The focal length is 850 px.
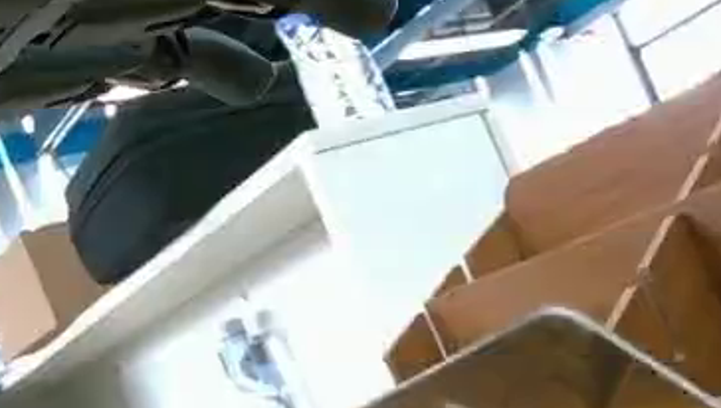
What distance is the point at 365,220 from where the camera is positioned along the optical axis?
569 millimetres

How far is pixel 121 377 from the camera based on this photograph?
47.65 inches

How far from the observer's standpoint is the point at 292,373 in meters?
0.89

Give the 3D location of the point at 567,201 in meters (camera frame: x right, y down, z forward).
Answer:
(0.066, -0.001, 0.272)

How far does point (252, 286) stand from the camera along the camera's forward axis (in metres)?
0.92

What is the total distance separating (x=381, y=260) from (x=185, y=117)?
21.3 centimetres

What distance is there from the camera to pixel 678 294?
0.601ft

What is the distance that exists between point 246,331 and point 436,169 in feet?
1.28

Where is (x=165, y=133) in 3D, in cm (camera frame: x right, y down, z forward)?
(-15.0, -5.2, 66.8)

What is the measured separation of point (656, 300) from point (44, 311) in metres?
0.85

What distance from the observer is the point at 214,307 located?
3.206ft

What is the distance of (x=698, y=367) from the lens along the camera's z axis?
17.9 cm

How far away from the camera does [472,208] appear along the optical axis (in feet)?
2.06

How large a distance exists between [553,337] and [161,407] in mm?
1129

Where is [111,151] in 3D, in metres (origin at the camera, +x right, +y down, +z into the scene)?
(-0.196, -0.040, 0.683)

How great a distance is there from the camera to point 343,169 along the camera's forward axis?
573 mm
